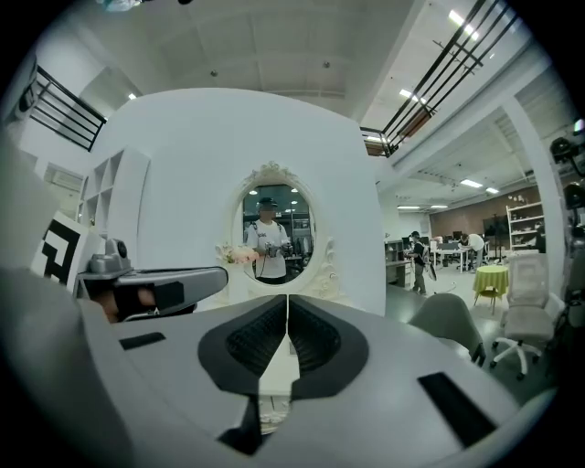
[INFO] lens-to-spot at pixel [356, 114] distance (millimetres): 3193
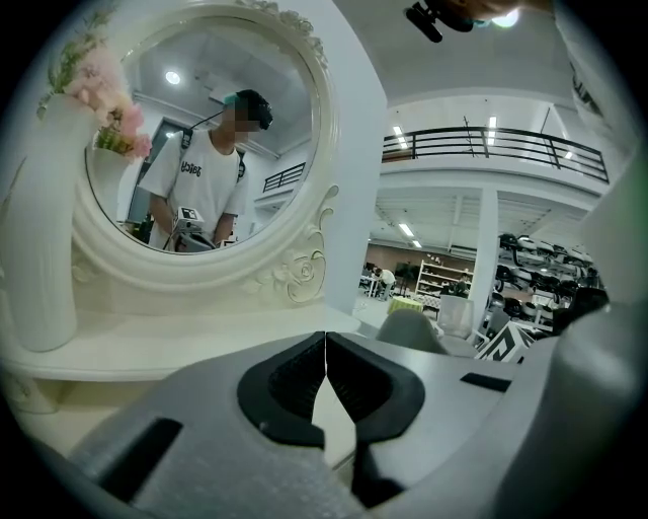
[INFO] lens-to-spot at pixel [417, 171] distance (millimetres): 2064
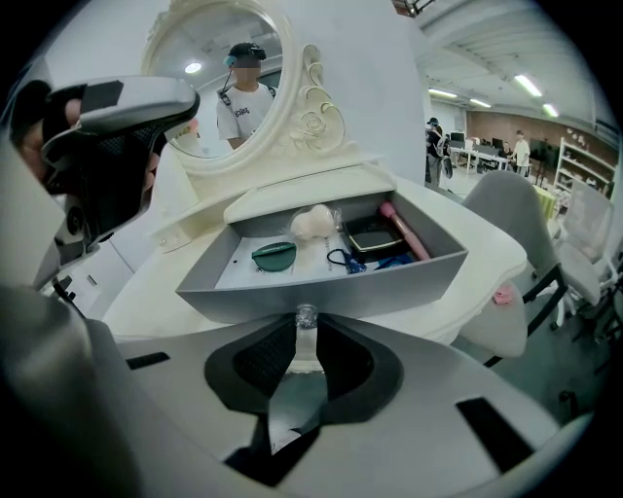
[INFO] lens-to-spot at pixel [348, 201] distance (millimetres): 181
